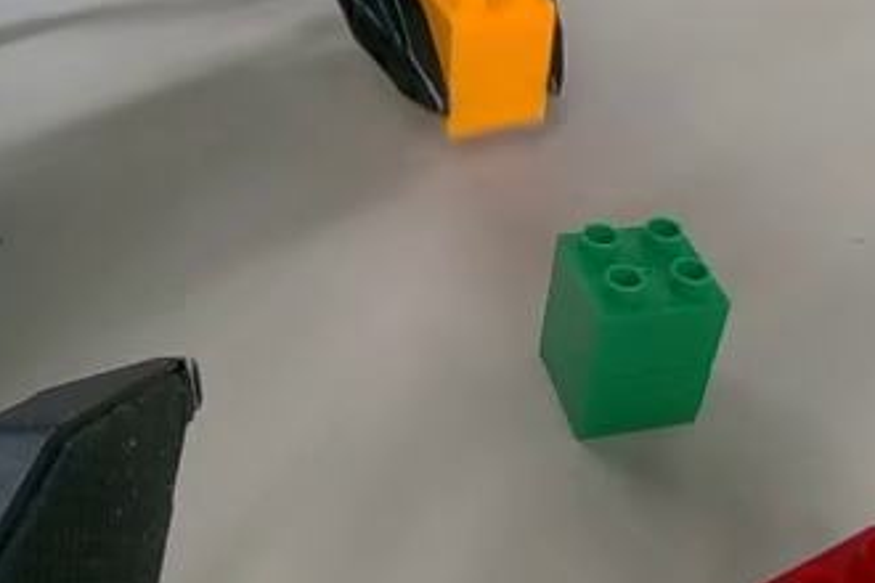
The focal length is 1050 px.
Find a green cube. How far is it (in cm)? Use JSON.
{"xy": [635, 321], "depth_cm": 22.4}
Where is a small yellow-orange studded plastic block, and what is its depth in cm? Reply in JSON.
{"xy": [486, 9], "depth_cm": 30.6}
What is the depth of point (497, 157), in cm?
32.8
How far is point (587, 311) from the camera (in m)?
0.229
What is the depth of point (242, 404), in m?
0.240
